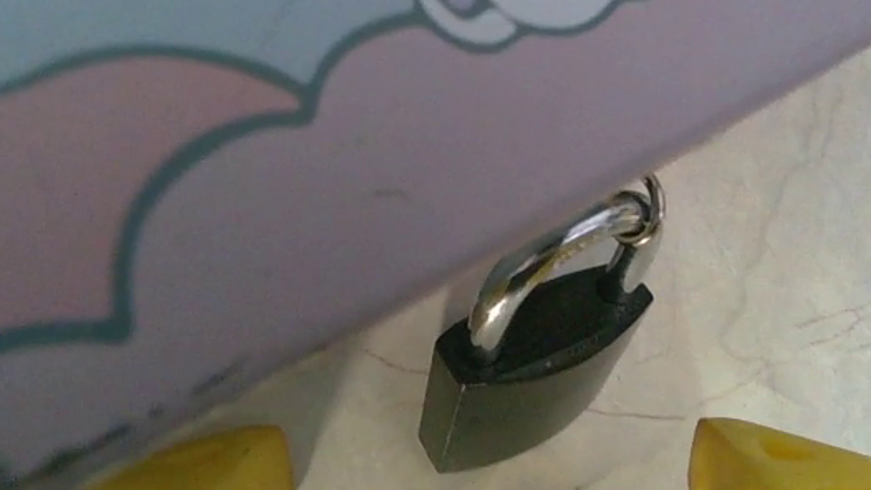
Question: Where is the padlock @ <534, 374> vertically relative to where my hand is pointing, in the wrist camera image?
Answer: 0.015 m up.

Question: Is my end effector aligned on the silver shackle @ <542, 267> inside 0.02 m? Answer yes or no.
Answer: No.

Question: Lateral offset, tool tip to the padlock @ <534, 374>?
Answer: 0.006 m to the right.

